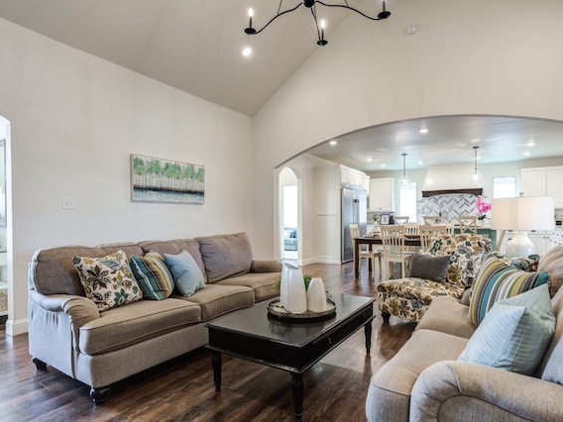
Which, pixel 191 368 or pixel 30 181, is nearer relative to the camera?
pixel 191 368

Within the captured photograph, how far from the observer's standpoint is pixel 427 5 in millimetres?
4159

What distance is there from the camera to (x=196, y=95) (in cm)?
482

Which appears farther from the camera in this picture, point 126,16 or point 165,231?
point 165,231

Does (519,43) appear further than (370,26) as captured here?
No

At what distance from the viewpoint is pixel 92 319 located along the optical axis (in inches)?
87.5

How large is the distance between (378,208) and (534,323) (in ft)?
30.5

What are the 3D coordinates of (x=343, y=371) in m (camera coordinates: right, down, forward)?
(0.45, 1.18, 2.47)

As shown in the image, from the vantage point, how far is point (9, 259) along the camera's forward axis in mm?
3274

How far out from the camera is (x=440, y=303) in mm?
2501

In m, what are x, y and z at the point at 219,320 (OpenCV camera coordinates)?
(-0.41, 0.73, 2.29)

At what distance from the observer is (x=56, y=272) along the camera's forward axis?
253 centimetres

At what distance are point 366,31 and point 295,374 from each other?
438cm

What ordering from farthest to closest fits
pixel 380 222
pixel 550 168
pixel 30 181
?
pixel 380 222, pixel 550 168, pixel 30 181

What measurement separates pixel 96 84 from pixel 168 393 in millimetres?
3202

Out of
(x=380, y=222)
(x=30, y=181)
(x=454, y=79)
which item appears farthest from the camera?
(x=380, y=222)

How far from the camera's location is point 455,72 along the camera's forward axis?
4031 mm

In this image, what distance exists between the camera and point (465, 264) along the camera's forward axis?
3291mm

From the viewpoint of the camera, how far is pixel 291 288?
2261 millimetres

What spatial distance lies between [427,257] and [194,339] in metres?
2.40

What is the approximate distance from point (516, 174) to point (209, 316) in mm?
8896

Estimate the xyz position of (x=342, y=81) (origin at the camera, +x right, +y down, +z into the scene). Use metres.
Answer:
(0.86, -1.82, 4.76)

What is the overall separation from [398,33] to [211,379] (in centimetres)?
443
